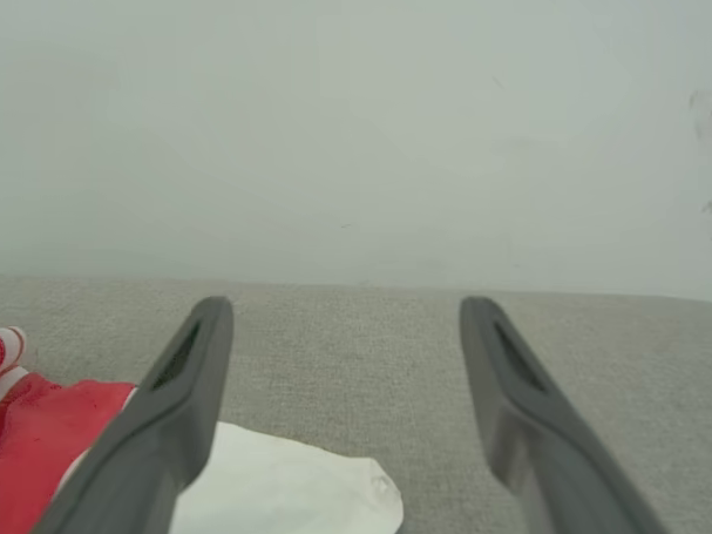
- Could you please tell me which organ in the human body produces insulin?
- The pancreas
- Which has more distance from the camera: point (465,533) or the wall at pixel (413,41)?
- The wall at pixel (413,41).
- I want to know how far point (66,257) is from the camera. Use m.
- 0.596 m.
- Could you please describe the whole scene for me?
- Two grey gripper fingers reach in from the bottom of the view, over a textured grey surface with a plain pale wall behind it. Something red and white, with a soft, crumpled look, lies at the lower left.
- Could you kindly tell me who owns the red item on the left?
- Sorry, I can't tell who owns it from a photo.
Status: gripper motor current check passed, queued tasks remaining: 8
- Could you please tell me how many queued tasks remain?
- 8 tasks
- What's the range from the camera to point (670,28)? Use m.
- 0.494 m.
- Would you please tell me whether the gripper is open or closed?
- It is open.
